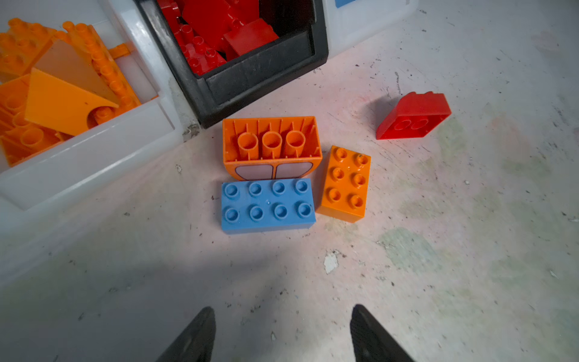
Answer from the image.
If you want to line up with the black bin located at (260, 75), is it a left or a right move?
My answer: left.
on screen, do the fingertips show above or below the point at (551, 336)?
In the photo, the fingertips are above the point at (551, 336).
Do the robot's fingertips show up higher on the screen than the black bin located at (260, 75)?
No.
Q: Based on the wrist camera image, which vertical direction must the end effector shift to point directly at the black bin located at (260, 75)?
Go up to aim at the black bin located at (260, 75).
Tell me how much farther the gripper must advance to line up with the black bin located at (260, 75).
Approximately 11 centimeters.
